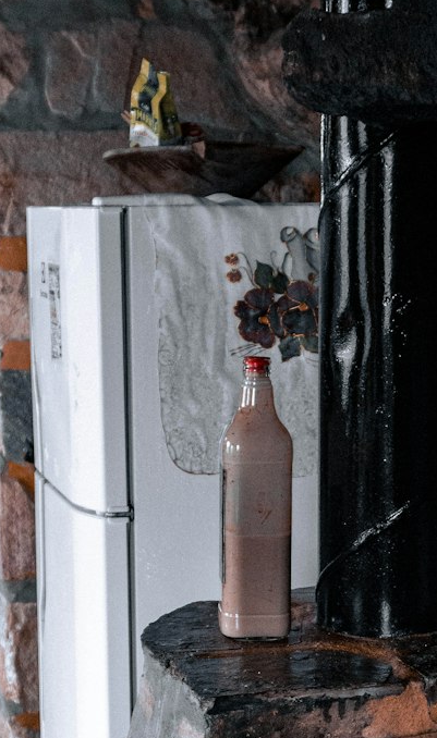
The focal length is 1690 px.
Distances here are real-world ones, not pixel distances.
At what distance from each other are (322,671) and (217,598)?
42.0 inches

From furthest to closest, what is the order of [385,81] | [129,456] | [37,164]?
[37,164] > [129,456] > [385,81]

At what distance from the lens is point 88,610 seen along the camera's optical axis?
9.55 feet

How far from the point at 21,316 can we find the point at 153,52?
0.59 metres

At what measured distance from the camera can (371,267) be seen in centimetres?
197

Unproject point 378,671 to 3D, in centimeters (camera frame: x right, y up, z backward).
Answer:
(18, -34, -186)

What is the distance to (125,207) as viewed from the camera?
2.82 meters

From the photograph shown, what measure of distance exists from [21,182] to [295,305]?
2.62 feet

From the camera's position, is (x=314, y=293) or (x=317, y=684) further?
(x=314, y=293)

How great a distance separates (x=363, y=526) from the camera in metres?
1.99

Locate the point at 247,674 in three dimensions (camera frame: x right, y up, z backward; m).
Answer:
(0.03, -0.34, -1.84)

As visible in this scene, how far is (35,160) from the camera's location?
3461 millimetres

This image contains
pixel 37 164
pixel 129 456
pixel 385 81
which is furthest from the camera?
pixel 37 164

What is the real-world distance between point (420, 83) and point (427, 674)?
24.9 inches

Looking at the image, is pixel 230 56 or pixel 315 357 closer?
pixel 315 357

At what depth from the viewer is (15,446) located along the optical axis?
3.50m

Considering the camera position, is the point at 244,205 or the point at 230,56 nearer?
the point at 244,205

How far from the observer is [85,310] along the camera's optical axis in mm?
2839

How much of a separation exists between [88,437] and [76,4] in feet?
3.36

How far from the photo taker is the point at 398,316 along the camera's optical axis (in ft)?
6.46

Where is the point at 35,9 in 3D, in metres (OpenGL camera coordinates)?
(-0.36, 0.70, -3.44)

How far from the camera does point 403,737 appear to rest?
5.98 ft

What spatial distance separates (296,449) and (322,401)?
0.91 m
